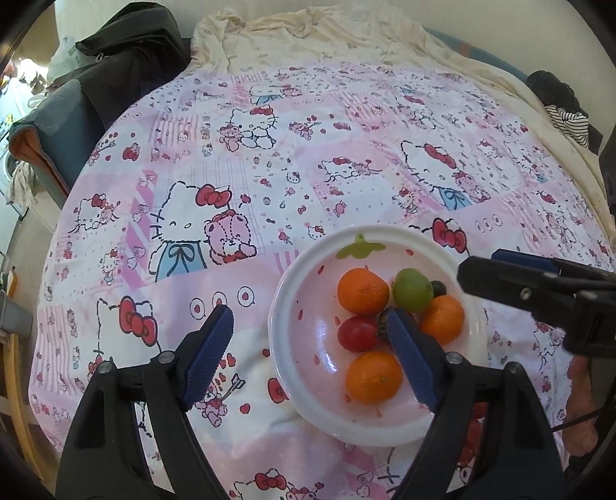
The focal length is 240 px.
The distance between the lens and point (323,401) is 152 mm.
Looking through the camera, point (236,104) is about 379 mm away.
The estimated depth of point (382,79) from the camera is 490 mm.
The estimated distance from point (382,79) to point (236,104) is 391 mm.
